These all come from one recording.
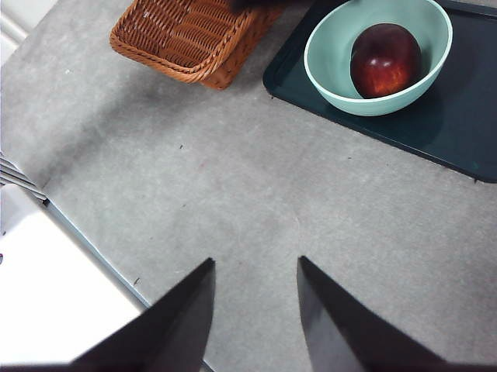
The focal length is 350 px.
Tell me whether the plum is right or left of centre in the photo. right
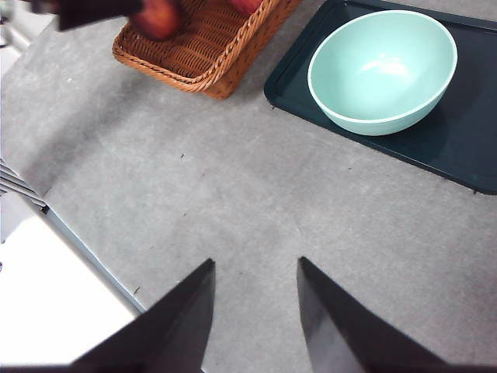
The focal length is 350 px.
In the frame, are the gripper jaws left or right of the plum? right
